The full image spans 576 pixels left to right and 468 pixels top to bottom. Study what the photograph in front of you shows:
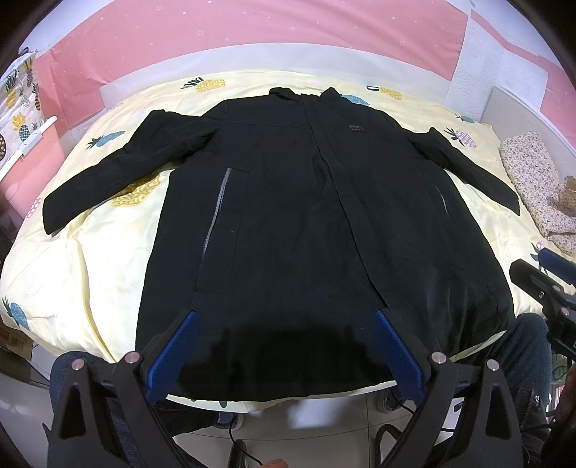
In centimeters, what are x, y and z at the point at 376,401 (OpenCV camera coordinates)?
(26.2, 44.2, 48.3)

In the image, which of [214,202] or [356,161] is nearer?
[214,202]

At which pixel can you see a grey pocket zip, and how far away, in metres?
(215, 212), 0.248 metres

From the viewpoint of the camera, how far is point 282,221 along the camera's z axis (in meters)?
0.247

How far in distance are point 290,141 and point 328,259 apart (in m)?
0.242

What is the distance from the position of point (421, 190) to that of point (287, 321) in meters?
0.284

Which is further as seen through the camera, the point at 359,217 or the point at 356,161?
the point at 356,161

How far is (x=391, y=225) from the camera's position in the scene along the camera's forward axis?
0.242m

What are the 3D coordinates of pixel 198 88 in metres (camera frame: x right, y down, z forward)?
(-0.309, -0.570, 0.604)

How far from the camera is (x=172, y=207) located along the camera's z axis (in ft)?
0.816

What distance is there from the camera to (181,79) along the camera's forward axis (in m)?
0.645

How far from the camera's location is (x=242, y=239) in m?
0.230

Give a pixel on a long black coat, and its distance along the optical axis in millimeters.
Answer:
[306, 223], 246 millimeters

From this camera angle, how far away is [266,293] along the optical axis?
0.197 metres

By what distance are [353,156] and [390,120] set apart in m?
0.268

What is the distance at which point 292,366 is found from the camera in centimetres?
15.7

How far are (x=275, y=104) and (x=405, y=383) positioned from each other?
56.0 centimetres

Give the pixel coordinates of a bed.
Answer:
(90, 259)

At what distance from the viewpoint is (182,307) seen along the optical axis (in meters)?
0.185

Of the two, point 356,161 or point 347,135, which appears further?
point 347,135
